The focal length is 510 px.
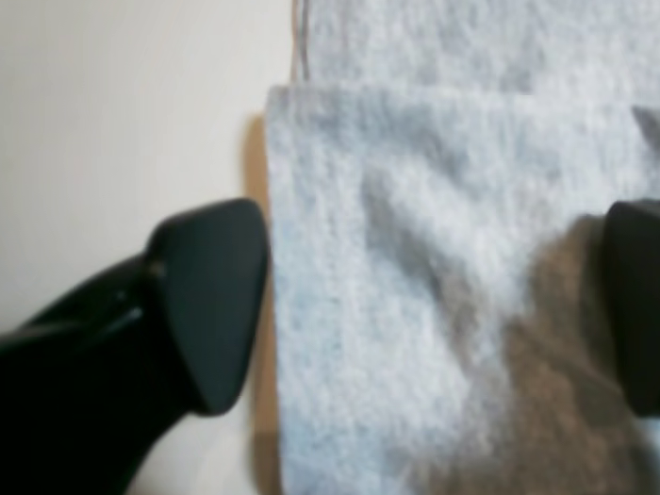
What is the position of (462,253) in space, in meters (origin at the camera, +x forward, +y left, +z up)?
(0.113, -0.030, -0.001)

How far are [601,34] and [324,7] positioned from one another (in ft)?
0.240

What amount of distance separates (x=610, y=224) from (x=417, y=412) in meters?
0.061

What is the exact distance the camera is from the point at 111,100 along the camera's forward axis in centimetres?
17.0

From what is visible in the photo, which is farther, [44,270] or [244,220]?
[44,270]

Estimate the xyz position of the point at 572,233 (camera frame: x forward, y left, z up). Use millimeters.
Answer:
(110, -56, 3)

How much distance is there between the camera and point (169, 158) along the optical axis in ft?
0.527

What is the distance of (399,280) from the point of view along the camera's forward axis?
122mm

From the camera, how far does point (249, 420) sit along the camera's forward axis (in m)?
0.145

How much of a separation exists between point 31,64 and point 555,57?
0.521ft

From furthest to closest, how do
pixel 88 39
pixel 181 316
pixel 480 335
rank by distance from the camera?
1. pixel 88 39
2. pixel 480 335
3. pixel 181 316

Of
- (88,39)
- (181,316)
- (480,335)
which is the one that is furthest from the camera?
(88,39)

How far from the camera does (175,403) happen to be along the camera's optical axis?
0.285ft

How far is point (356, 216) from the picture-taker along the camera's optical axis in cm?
12.6

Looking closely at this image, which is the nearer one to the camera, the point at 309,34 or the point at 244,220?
the point at 244,220

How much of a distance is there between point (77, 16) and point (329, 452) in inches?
5.93

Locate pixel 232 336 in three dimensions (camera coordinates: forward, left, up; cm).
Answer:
(9.6, 1.6, -1.6)

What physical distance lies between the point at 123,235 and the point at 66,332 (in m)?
0.100

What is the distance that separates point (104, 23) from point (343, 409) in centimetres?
13.6

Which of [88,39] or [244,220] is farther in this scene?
[88,39]

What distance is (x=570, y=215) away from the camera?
11.1 centimetres

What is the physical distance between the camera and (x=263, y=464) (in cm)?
14.3

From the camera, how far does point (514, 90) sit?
0.121m
